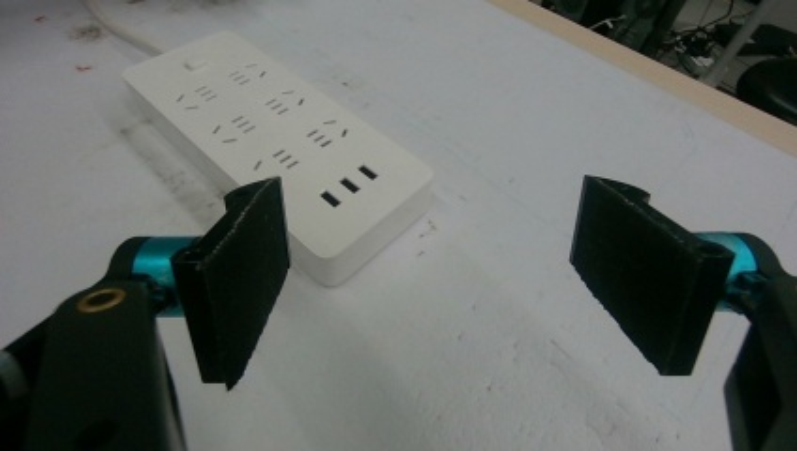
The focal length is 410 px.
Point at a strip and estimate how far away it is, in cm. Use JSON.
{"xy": [284, 153], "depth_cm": 23.8}
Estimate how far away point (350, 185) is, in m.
0.23
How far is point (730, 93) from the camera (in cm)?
142.2
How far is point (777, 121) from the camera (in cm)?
34.2
